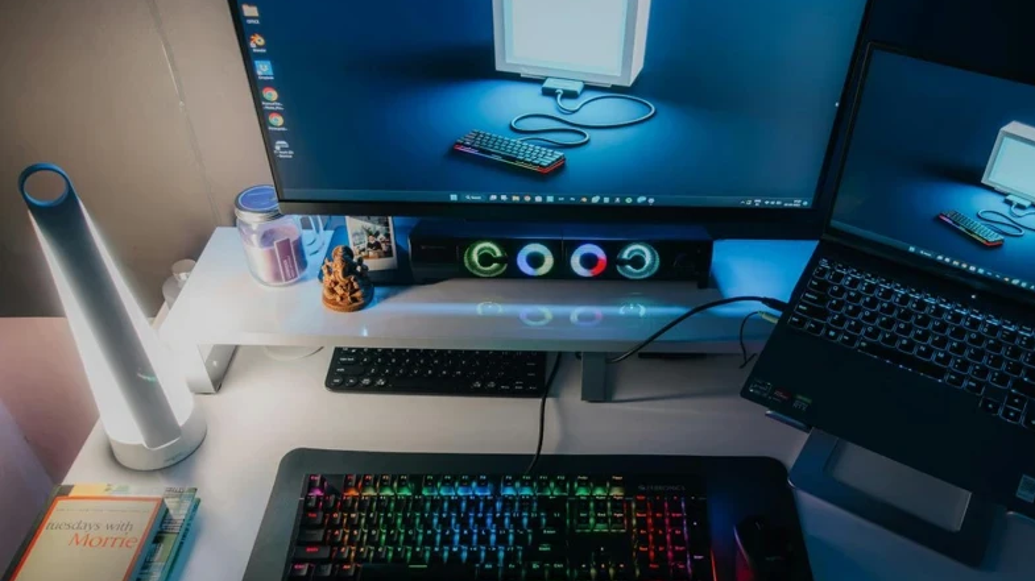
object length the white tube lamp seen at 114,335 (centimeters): 32.4
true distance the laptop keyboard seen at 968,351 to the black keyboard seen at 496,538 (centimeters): 53.8
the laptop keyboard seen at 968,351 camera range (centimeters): 106.0
